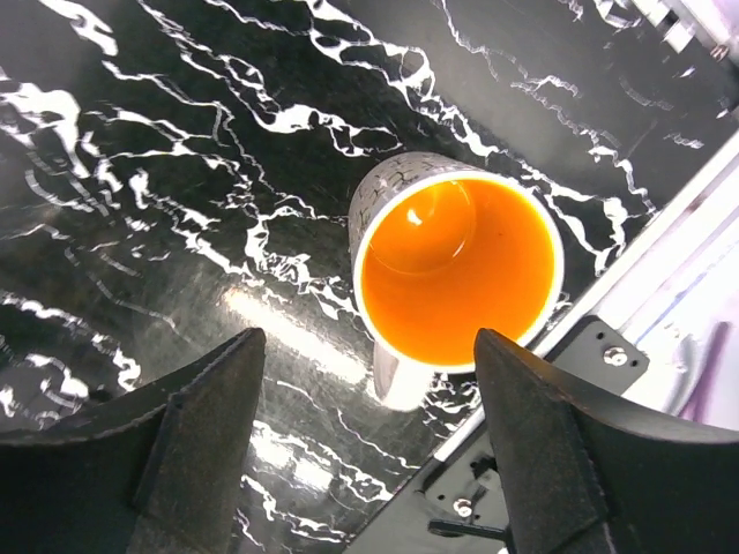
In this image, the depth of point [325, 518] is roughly 38 centimetres.
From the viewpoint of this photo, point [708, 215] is 31 centimetres away.
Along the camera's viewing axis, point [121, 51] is 25 centimetres out.
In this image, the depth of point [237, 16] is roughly 25 centimetres.
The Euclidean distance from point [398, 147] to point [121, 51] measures 17 centimetres.
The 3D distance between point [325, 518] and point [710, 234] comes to 37 centimetres.
